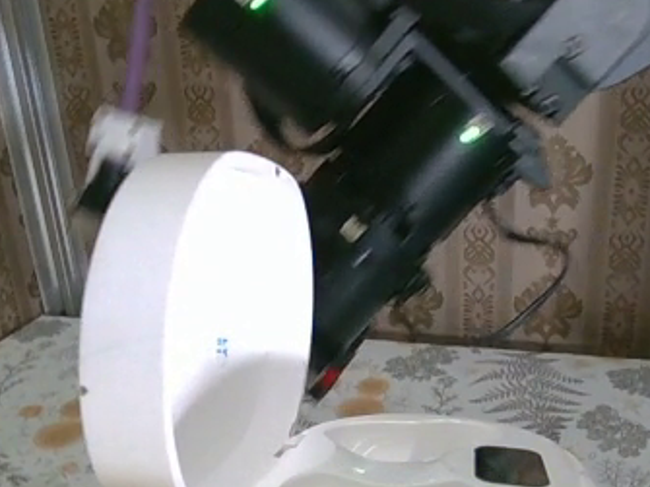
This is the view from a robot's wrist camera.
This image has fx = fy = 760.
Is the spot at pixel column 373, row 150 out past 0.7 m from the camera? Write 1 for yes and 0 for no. 0
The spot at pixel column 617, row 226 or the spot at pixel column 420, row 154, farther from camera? The spot at pixel column 617, row 226 is farther.
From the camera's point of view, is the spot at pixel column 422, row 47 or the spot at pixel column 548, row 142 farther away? My answer is the spot at pixel column 548, row 142.
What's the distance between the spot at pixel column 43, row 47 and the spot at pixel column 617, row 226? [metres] Estimated: 0.60 m.
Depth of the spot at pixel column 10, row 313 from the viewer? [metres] Around 0.84 m.
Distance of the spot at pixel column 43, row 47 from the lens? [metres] Looks like 0.82 m.
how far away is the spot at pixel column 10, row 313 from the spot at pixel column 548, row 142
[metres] That's roughly 0.58 m.
